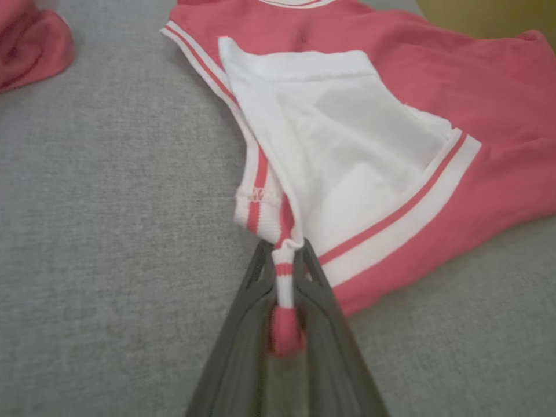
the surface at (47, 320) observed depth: 0.08 m
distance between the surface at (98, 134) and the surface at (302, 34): 0.16 m
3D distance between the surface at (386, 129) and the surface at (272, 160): 0.07 m
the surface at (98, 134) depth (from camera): 0.12 m
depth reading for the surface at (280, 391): 0.09 m
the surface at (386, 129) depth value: 0.15 m
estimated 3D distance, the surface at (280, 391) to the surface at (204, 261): 0.05 m
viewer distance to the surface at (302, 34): 0.21 m
